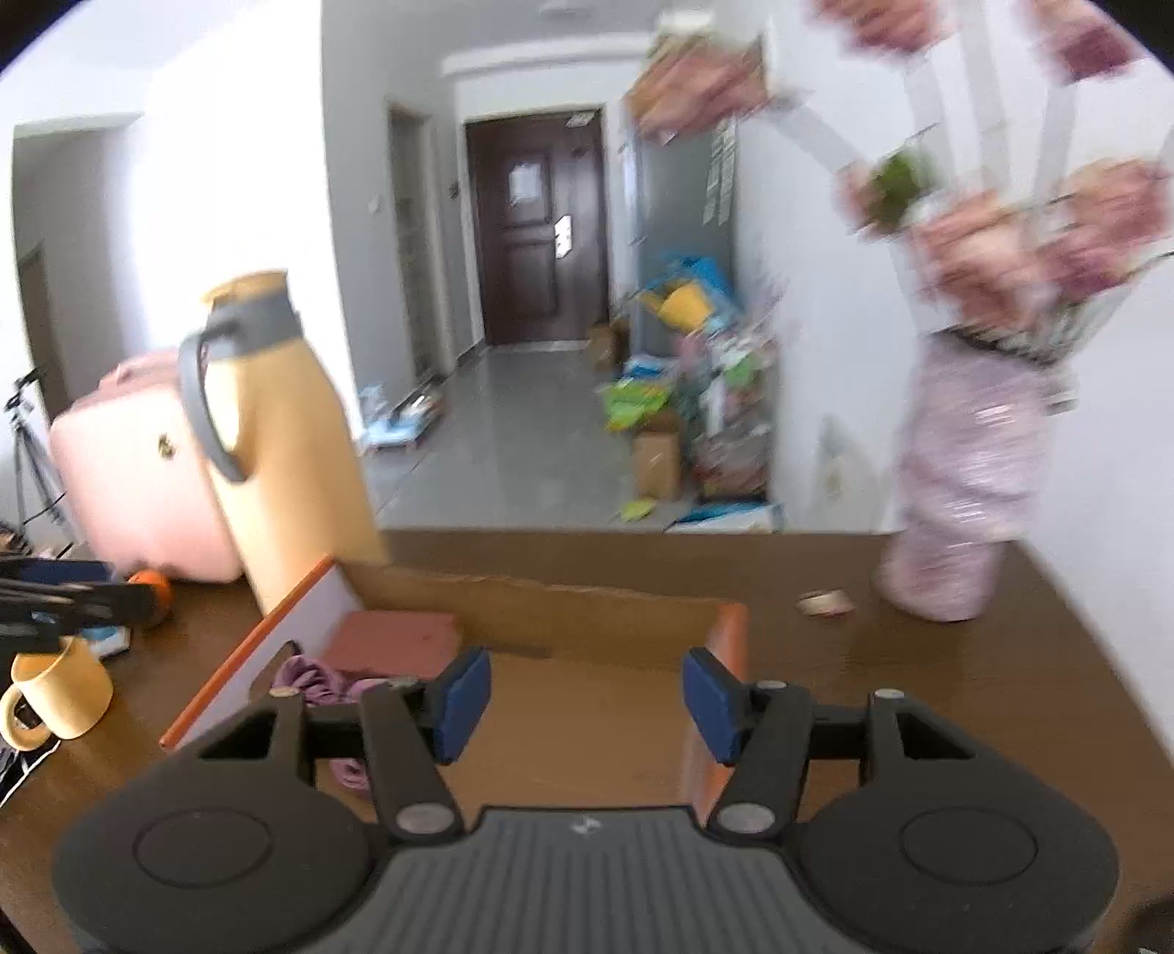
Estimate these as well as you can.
Taking min over x of the image's centre point and the yellow thermos jug, which would be picked, the object or the centre? Answer: the object
Pushing it away from the image centre, which direction does the yellow thermos jug go: left or right? Answer: left
